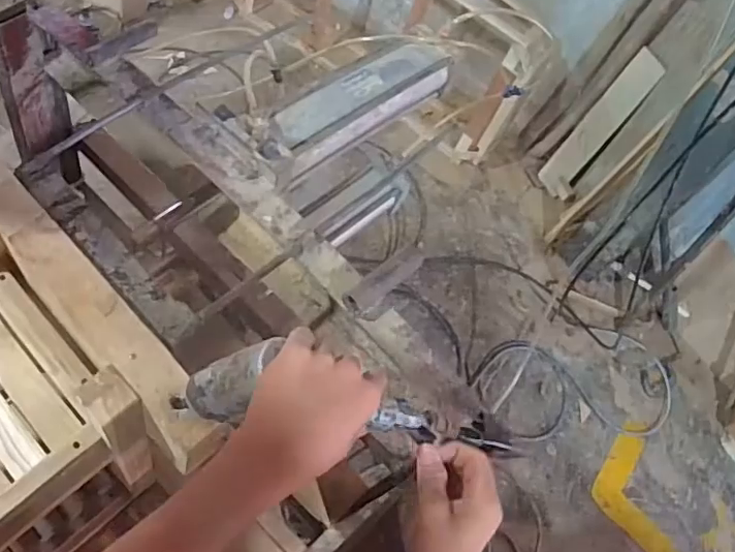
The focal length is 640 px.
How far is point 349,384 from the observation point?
44.6 cm

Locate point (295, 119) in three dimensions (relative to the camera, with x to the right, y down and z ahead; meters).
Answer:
(-0.085, -0.200, 0.790)

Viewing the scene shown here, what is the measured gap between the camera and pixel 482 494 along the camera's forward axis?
485mm

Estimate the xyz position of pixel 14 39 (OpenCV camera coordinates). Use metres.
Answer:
(-0.486, -0.373, 0.784)

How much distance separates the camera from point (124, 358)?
21.95 inches

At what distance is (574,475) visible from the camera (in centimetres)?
182.0

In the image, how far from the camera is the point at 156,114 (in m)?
0.73

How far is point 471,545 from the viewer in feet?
1.51

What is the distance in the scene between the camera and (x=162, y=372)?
1.832ft

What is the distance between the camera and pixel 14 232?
58.5 cm

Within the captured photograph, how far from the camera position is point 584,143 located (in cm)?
203.3

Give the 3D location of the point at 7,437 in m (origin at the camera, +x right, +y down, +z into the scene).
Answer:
(-0.383, 0.166, 0.586)

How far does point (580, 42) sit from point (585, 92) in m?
0.18
